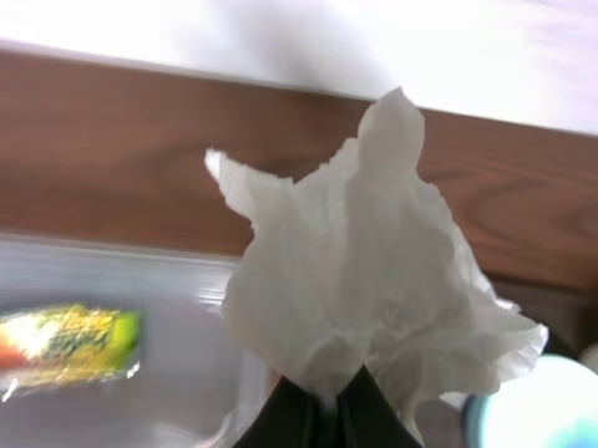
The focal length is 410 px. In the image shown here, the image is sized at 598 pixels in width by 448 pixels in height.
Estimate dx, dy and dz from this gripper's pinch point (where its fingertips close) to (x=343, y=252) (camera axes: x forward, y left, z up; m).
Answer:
(0.001, -0.006, 0.027)

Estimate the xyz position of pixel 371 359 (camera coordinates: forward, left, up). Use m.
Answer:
(0.087, -0.016, -0.029)

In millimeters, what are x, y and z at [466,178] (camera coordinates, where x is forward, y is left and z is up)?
(386, -164, 44)

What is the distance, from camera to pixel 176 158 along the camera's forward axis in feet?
1.199

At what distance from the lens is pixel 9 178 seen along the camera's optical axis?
34.5 centimetres

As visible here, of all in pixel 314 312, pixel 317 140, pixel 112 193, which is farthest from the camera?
pixel 317 140

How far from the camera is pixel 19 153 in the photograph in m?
0.353

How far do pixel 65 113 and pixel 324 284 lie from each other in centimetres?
36.7

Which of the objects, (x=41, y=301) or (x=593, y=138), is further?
(x=593, y=138)

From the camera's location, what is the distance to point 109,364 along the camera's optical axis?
28.9cm

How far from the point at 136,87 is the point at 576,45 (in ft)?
1.237

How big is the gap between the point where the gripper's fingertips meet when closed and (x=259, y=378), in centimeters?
23.5

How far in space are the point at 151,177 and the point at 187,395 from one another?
182 millimetres

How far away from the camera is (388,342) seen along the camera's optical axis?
0.289 feet

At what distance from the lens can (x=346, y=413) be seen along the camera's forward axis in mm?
62

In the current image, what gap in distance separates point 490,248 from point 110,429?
1.126 feet

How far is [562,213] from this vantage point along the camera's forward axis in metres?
0.385

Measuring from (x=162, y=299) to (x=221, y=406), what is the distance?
9.3cm

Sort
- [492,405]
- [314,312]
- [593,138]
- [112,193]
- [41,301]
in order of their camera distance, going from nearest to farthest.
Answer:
[314,312], [492,405], [41,301], [112,193], [593,138]

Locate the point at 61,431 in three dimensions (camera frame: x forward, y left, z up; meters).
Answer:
(0.287, 0.164, -0.144)

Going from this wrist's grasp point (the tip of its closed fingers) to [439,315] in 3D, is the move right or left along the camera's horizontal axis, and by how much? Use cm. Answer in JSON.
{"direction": "right", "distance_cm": 2.7}

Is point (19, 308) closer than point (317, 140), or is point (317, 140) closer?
point (19, 308)

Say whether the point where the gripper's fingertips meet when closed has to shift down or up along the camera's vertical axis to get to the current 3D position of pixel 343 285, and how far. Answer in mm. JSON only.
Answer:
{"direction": "up", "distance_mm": 20}

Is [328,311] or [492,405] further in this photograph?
[492,405]

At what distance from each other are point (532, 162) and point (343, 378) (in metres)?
0.408

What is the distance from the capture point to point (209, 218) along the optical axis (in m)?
0.351

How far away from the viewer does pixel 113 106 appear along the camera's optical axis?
37.6 cm
